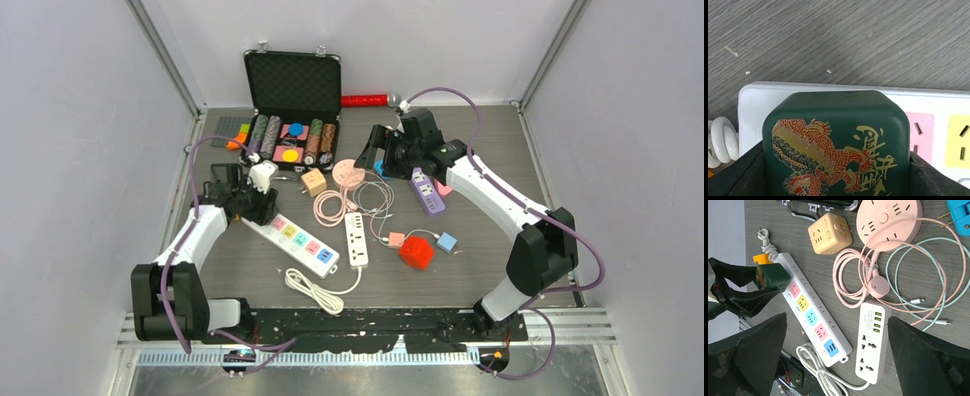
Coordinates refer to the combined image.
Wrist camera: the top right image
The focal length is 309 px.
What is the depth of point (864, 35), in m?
0.206
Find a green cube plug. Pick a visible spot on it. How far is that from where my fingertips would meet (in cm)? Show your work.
Where the fingertips would meet: pixel (842, 155), depth: about 14.9 cm
Green cube plug: pixel (836, 152), depth: about 11.1 cm
Forward = object depth - fingertip depth = 11.1 - 14.9 = -3.8 cm
Right of the fingertips: about -0.2 cm
Down from the fingertips: about -0.6 cm
Straight-line distance = sqrt(forward^2 + right^2 + down^2) = sqrt((-3.8)^2 + (-0.2)^2 + (-0.6)^2) = 3.9 cm
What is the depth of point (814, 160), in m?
0.112
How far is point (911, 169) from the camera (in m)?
0.114
